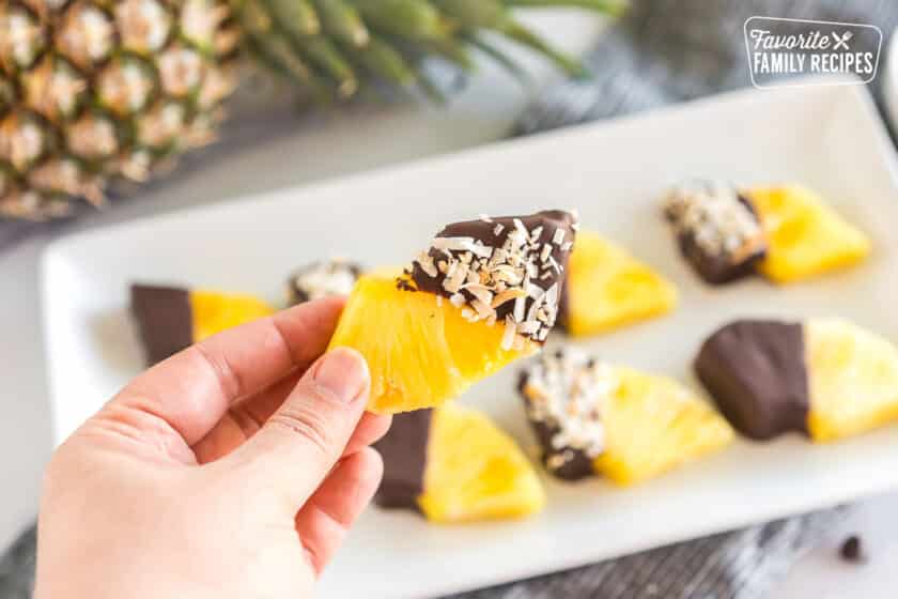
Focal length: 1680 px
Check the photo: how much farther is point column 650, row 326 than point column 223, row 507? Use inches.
8.1 inches.
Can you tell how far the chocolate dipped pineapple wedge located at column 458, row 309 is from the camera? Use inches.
18.8 inches.
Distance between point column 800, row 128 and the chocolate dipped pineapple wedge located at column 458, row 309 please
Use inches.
10.8 inches.
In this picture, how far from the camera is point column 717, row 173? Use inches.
27.4 inches.
